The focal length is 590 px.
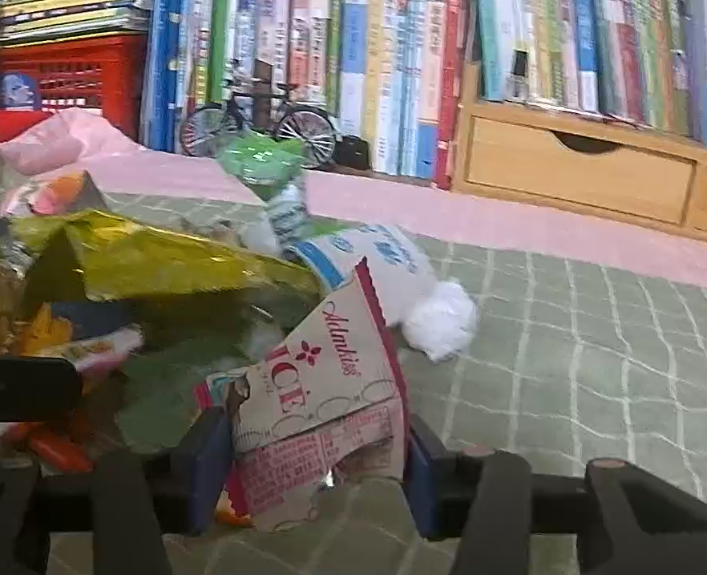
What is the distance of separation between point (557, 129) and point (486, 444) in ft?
1.32

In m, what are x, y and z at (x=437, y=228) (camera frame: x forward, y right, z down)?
(0.483, 0.068, -0.048)

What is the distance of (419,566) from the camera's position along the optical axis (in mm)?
187

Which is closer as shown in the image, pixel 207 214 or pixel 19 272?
pixel 19 272

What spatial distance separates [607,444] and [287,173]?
0.22 metres

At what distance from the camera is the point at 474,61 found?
0.57 metres

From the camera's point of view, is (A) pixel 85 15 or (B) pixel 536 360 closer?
(B) pixel 536 360

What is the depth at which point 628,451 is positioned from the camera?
0.24 m

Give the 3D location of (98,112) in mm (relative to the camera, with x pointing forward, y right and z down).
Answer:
(629, -294, -204)

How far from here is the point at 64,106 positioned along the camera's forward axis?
64.0 cm

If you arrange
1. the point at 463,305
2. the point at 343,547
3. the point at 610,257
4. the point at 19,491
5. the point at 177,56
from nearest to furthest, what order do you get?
the point at 19,491 < the point at 343,547 < the point at 463,305 < the point at 610,257 < the point at 177,56

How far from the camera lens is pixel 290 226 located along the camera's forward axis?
341 millimetres

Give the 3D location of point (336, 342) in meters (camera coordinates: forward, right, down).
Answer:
(0.135, -0.004, 0.012)

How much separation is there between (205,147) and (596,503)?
625 millimetres

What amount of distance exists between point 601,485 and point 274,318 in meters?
0.19

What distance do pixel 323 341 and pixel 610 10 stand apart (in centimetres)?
57.9

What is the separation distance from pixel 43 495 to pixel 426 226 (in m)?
0.42

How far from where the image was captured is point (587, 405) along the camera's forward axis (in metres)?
0.27

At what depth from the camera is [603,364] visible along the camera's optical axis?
30.5 cm

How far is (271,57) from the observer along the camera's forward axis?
618 mm

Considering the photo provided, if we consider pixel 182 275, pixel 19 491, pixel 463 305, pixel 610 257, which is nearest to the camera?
pixel 19 491

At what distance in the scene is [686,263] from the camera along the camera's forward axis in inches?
18.25

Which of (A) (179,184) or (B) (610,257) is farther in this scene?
(A) (179,184)
